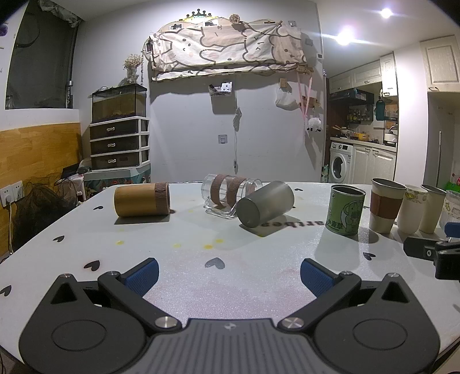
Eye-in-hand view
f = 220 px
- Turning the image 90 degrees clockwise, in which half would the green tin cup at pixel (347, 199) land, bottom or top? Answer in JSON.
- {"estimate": "bottom"}
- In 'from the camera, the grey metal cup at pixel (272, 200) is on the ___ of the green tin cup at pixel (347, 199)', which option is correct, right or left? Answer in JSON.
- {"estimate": "left"}
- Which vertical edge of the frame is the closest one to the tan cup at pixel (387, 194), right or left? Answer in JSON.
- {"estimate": "right"}
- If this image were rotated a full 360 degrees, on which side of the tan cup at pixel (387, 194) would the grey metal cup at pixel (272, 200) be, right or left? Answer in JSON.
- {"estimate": "left"}
